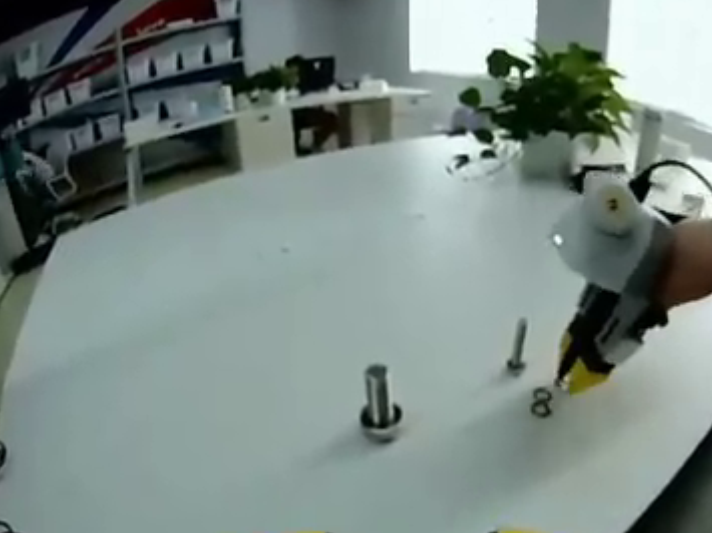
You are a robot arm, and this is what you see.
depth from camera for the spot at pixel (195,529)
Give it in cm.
26.6 cm
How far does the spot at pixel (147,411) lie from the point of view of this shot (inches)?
15.2 in
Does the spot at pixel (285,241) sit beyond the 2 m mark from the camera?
no
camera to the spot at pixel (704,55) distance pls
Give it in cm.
170.8 cm
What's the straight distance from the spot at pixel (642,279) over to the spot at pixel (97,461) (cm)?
49.6 cm
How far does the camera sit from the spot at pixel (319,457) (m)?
0.324 m
